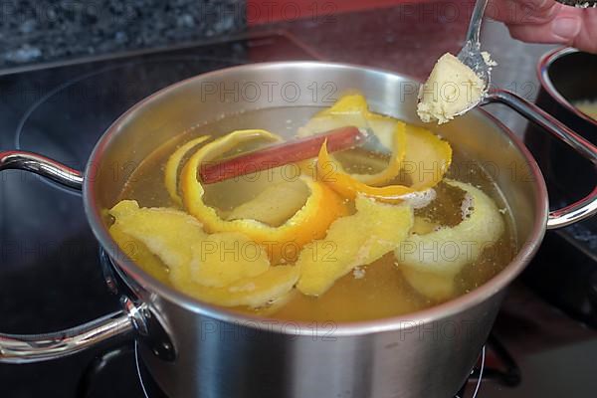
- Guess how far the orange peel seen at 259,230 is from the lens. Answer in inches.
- 18.3 in
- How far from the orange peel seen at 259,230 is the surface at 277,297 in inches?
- 1.7 in
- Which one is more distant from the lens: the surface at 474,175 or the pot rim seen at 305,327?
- the surface at 474,175
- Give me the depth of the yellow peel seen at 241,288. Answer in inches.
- 16.9 in
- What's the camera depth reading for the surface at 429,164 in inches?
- 20.9 in
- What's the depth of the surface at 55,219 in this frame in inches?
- 22.4 in
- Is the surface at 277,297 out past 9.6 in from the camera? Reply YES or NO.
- YES
